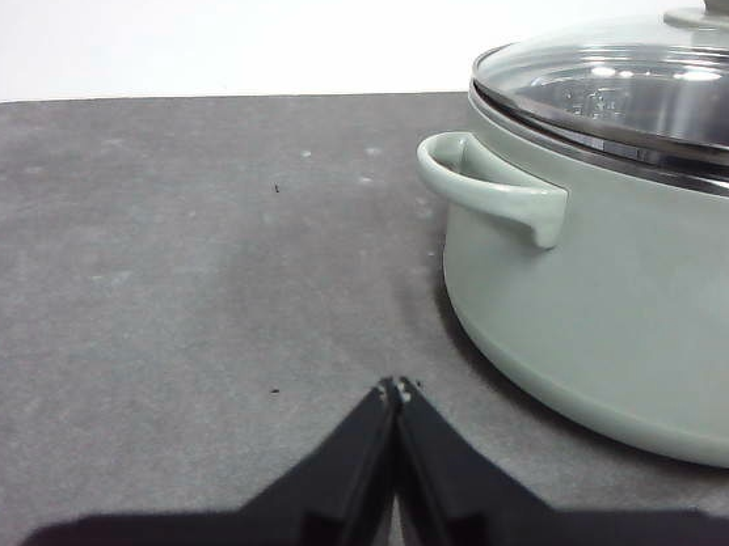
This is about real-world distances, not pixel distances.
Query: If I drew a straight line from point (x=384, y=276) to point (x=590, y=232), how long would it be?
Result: ~7.6 in.
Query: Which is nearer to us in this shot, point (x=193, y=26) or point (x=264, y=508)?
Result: Point (x=264, y=508).
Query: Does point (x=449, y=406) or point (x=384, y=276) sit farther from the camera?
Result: Point (x=384, y=276).
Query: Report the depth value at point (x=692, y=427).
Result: ~8.9 in.
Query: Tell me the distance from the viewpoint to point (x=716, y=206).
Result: ~7.3 in.
